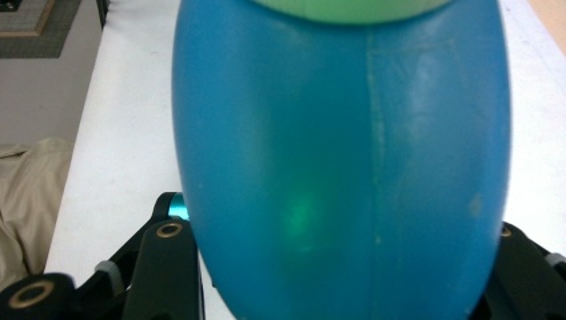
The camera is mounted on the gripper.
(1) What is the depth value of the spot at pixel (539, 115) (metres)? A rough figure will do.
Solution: 0.28
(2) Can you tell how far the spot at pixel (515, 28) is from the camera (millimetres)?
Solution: 328
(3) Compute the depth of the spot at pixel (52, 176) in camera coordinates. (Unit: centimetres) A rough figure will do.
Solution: 36
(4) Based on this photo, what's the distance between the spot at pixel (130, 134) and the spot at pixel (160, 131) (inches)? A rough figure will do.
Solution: 1
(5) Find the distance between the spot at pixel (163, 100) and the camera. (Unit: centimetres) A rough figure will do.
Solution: 28
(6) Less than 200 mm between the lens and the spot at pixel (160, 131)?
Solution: Nope.
